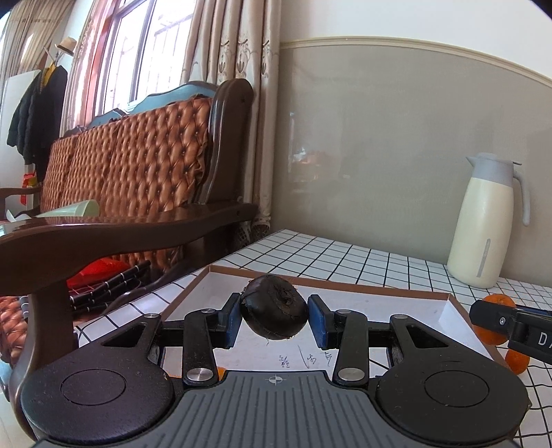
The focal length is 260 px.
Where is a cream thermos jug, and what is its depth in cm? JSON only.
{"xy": [483, 226], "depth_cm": 38.0}
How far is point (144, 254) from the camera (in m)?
0.621
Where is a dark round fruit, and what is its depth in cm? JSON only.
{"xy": [273, 308], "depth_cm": 13.3}
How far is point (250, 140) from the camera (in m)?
0.659
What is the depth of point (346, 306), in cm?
30.7
